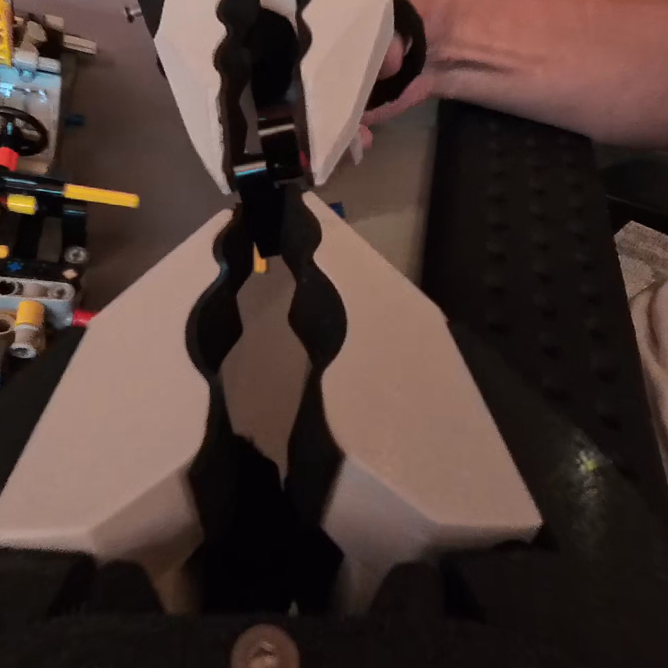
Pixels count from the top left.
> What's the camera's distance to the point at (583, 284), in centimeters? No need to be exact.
27 centimeters
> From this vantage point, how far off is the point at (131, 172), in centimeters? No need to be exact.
23 centimeters
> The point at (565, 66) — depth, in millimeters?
298 millimeters
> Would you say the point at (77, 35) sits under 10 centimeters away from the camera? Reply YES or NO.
NO
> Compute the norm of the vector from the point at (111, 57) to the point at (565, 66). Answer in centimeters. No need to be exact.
24 centimeters
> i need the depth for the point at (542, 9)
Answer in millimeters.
287 millimeters
